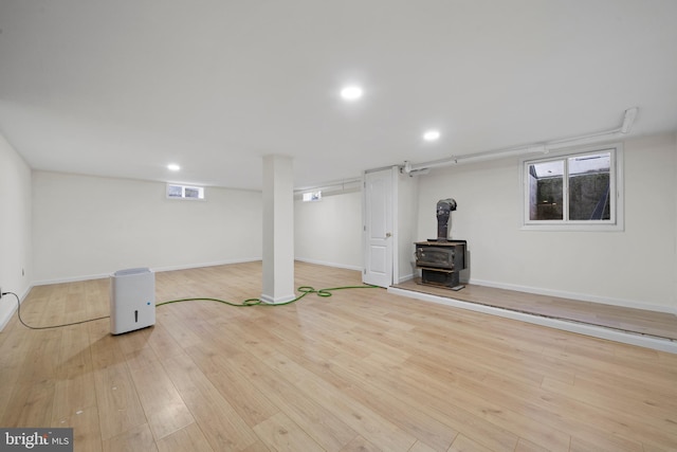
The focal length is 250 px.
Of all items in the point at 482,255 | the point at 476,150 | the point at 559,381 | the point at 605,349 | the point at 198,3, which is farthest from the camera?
the point at 482,255

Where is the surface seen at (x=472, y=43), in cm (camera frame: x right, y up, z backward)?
(84, 115, -158)

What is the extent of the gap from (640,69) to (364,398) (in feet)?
10.5

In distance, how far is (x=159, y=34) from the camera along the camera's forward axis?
1488mm

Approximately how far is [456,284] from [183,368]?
4357mm

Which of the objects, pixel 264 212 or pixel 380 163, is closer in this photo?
pixel 264 212

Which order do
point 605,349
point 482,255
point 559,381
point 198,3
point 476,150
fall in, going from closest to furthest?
point 198,3 → point 559,381 → point 605,349 → point 476,150 → point 482,255

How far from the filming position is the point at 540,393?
74.0 inches

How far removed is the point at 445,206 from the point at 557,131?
1968 millimetres

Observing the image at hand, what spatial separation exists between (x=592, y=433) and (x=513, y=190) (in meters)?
3.81

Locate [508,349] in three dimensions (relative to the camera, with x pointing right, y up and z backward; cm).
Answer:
(171, -124, -253)

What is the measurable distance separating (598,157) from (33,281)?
1043 cm

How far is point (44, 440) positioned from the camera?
58.0 inches

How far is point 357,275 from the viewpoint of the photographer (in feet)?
20.4

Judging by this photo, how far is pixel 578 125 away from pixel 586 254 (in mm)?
2015

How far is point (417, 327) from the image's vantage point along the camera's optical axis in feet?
10.2

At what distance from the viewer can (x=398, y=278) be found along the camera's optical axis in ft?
16.4

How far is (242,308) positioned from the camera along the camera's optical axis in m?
3.81

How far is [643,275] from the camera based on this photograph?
3420 mm

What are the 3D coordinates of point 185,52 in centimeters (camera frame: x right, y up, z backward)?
(-101, 114, -166)

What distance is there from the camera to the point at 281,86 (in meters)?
2.08

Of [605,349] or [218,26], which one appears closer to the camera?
[218,26]

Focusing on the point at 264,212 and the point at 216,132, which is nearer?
the point at 216,132
